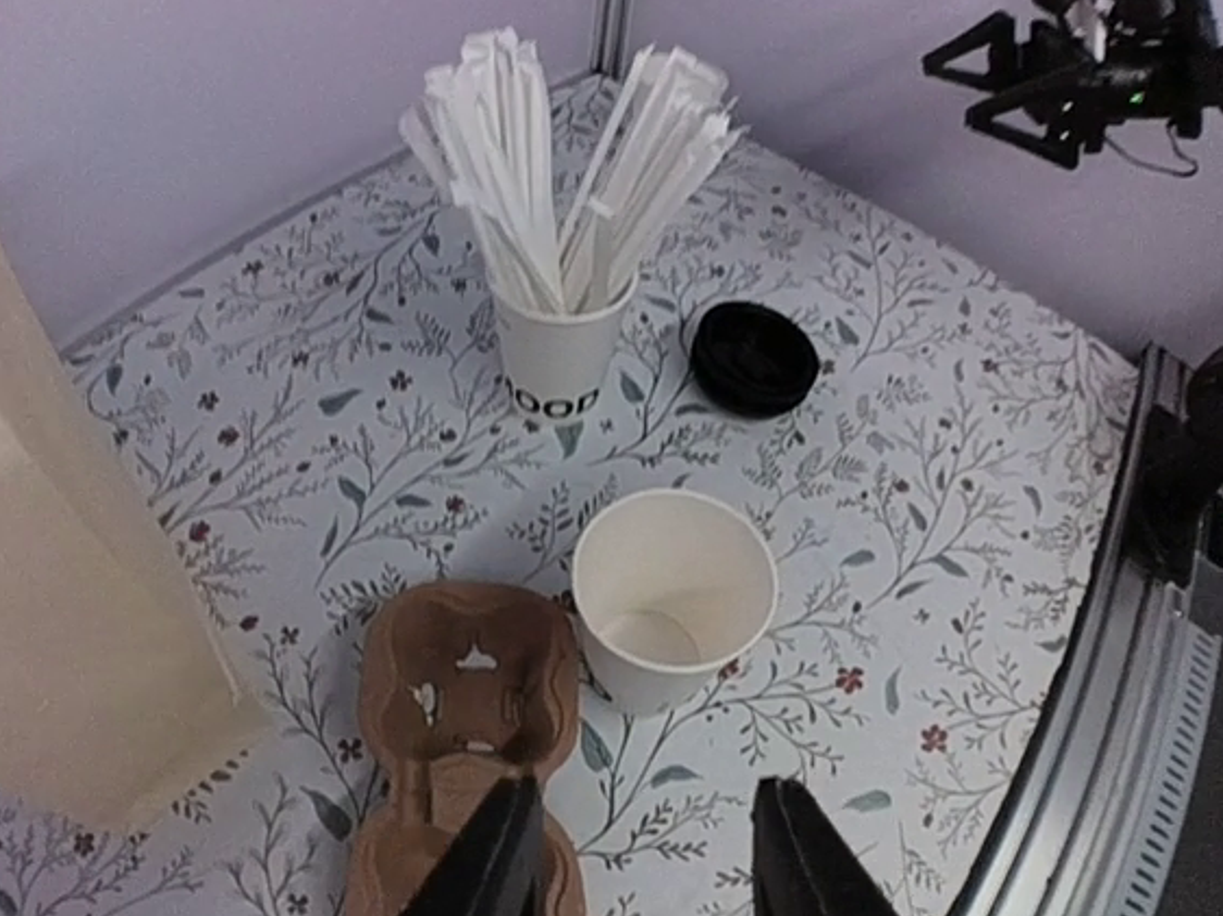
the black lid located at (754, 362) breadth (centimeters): 9
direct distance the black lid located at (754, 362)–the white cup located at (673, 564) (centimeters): 20
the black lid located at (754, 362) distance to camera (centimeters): 52
